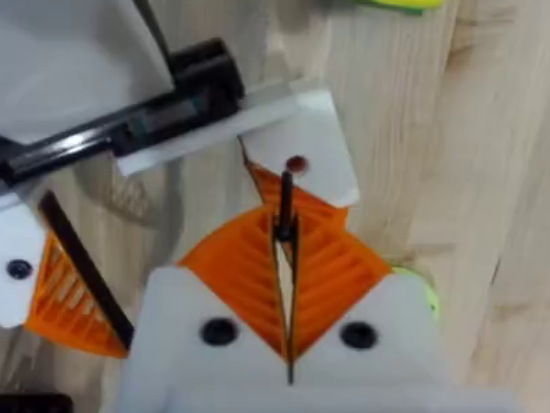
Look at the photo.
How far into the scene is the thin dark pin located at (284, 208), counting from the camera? About 7.4 inches
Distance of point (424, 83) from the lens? About 15.0 inches
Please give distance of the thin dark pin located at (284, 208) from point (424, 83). About 9.5 inches
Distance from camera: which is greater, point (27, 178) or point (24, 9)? Point (27, 178)
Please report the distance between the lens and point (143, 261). About 16.4 inches
